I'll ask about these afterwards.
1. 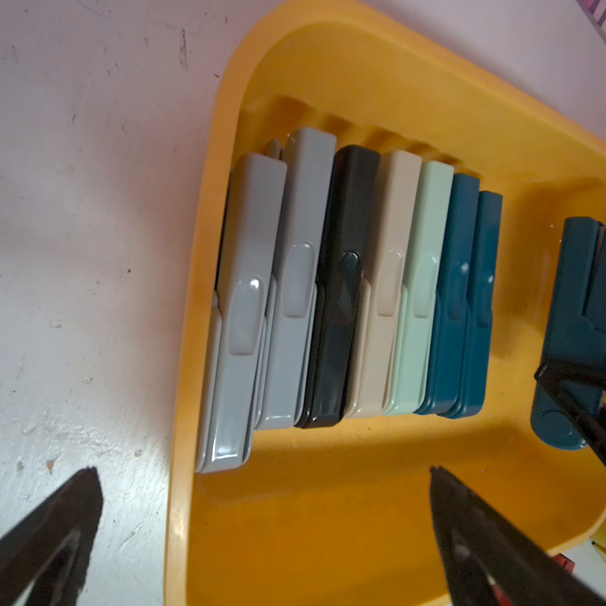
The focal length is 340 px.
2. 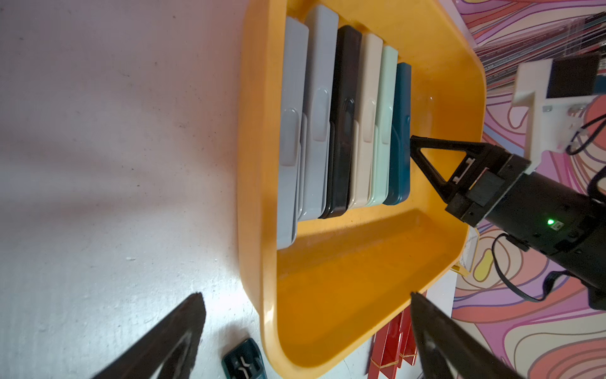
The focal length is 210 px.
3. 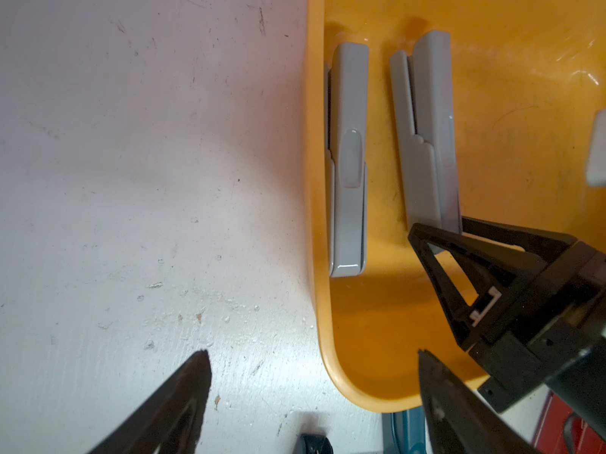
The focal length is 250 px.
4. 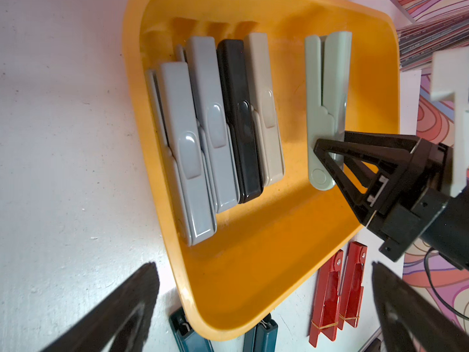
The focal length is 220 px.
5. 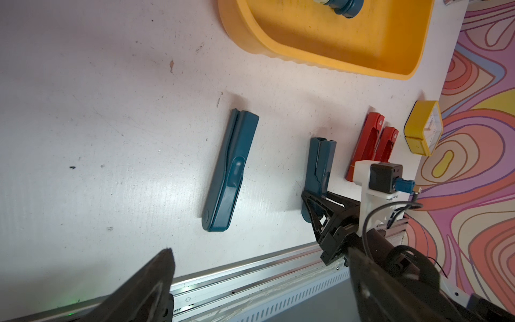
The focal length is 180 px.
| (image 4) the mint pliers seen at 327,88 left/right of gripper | right |
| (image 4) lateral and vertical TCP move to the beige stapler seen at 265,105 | right by 0.005m / up by 0.030m |
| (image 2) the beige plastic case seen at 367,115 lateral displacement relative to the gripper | right by 0.056m |
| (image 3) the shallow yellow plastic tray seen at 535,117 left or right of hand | right |
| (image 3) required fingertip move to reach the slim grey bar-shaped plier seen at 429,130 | right by 0.084m / up by 0.062m / forward by 0.123m |
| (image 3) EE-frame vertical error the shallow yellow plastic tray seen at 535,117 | up by 0.062m |
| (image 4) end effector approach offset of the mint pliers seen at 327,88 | 0.147m |
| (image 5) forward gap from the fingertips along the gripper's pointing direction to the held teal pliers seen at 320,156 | 0.199m |
